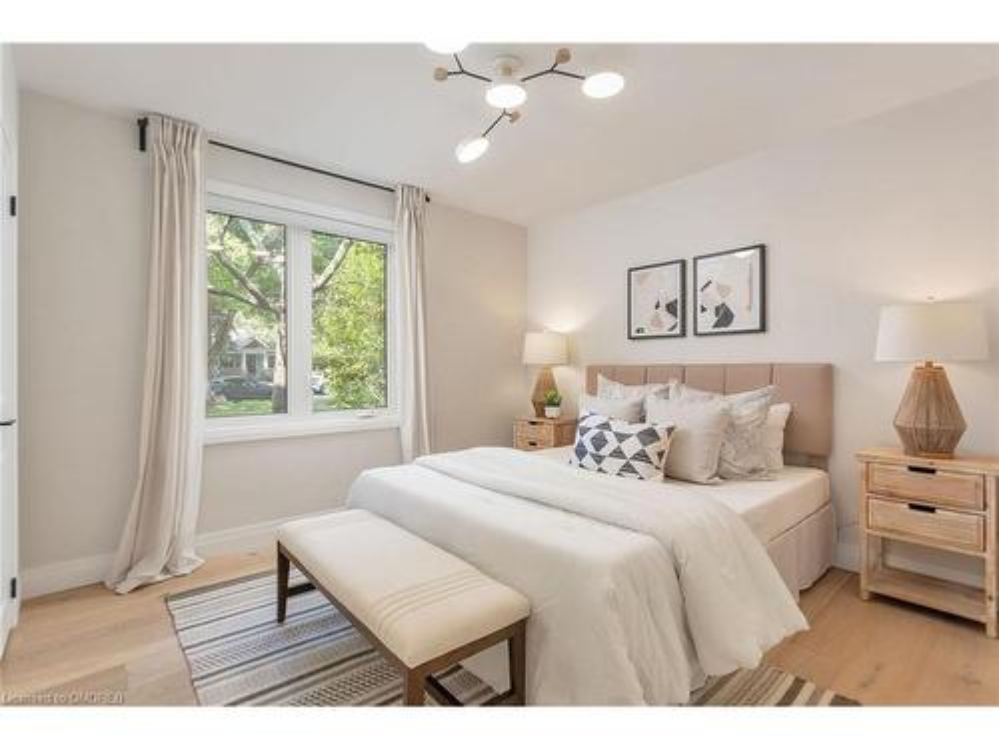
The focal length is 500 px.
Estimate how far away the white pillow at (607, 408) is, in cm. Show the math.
Endpoints: (579, 407), (643, 410)
Physical span ≈ 36.8 cm
Apparent span = √((643 - 579)² + (410 - 407)²) = 64 px
Depth = focal length · physical span / apparent span = 500 · 36.8 / 64 = 287.5 cm
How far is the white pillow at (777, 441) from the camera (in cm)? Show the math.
Endpoints: (780, 402), (771, 472)
Physical span ≈ 37.9 cm
Apparent span = √((780 - 771)² + (472 - 402)²) = 71 px
Depth = focal length · physical span / apparent span = 500 · 37.9 / 71 = 266.9 cm
